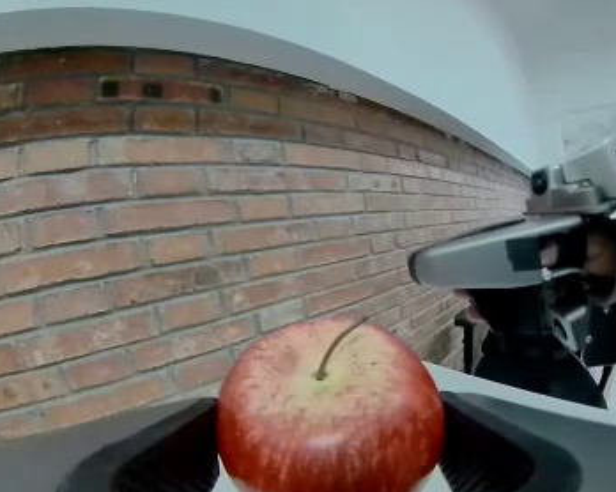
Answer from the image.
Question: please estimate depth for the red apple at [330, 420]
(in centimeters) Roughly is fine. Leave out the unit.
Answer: 5

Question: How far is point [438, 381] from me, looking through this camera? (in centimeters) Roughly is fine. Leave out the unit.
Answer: 45

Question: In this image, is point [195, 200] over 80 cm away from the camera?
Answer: nope

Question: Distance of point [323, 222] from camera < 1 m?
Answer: yep

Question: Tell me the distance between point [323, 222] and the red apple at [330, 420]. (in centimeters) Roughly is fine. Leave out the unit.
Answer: 58

